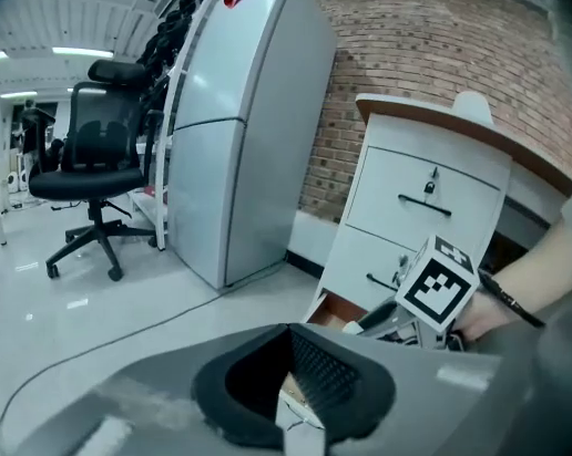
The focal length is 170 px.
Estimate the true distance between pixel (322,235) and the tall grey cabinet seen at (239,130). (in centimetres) 69 centimetres
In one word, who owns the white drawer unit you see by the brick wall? Unknown
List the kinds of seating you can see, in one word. Chair
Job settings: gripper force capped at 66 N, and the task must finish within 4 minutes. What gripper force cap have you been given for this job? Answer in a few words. 66 N at most
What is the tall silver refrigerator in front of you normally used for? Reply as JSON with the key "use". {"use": "keeping food and drinks cold"}
